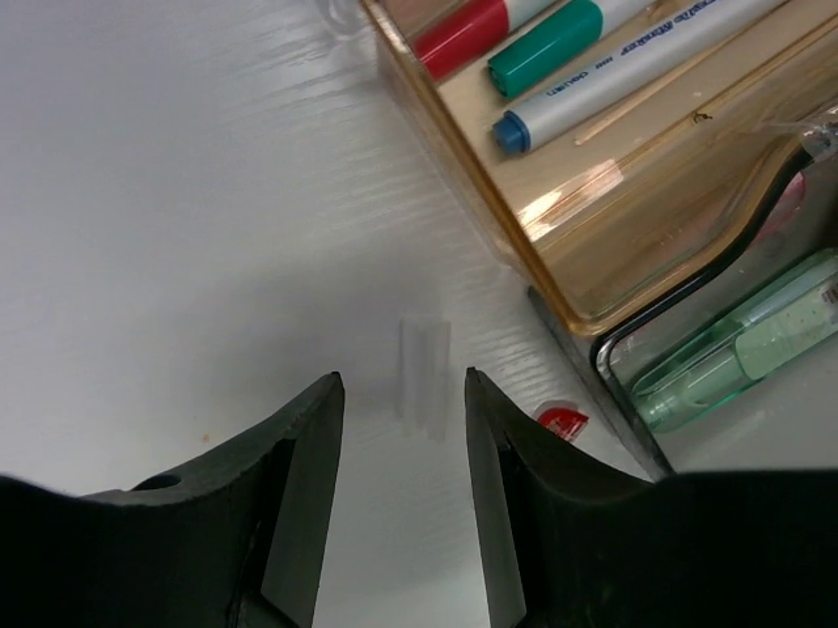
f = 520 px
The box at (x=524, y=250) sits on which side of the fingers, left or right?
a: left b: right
b: right
